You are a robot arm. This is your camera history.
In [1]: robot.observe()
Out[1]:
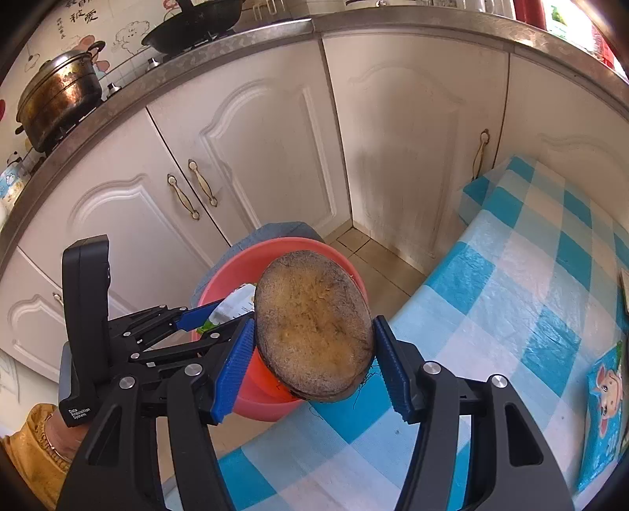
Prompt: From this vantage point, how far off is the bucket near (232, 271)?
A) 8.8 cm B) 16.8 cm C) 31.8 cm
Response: C

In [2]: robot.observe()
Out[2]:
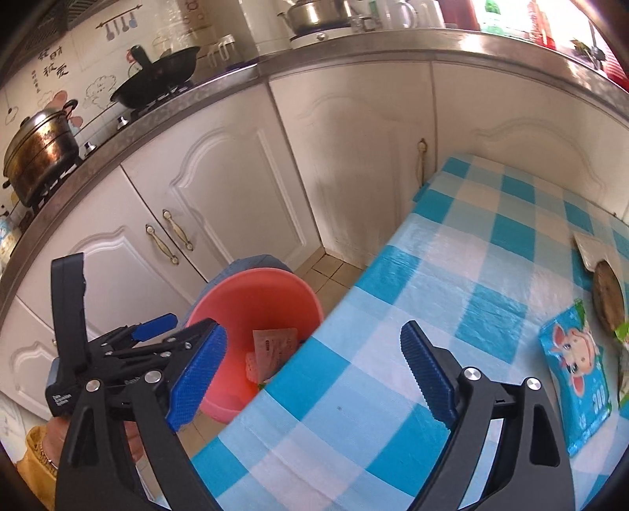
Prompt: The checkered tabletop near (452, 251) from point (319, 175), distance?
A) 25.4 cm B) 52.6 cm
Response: B

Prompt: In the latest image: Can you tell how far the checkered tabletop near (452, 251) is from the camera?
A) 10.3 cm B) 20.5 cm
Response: B

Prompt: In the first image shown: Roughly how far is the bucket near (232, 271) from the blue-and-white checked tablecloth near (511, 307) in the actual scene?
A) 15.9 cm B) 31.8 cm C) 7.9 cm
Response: B

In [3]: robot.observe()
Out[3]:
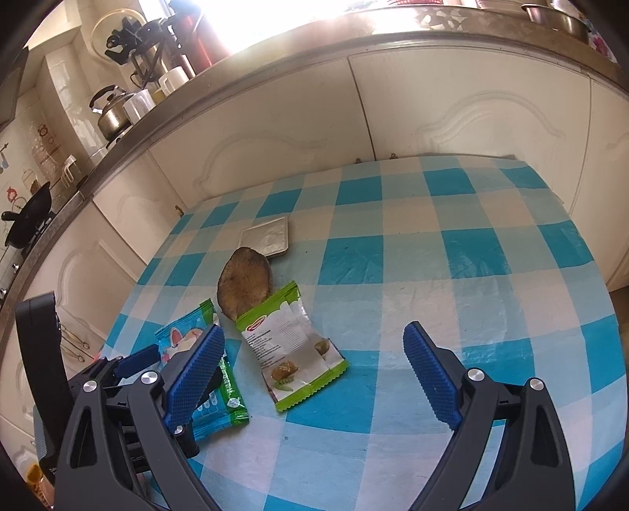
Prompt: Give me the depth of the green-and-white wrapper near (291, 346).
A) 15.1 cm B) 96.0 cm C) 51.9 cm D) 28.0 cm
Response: A

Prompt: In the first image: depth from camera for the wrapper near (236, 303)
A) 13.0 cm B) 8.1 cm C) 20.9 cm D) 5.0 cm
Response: C

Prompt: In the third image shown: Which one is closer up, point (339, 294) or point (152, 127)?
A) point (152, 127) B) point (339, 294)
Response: B

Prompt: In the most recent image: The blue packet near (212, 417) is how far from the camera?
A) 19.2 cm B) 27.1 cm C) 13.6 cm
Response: C

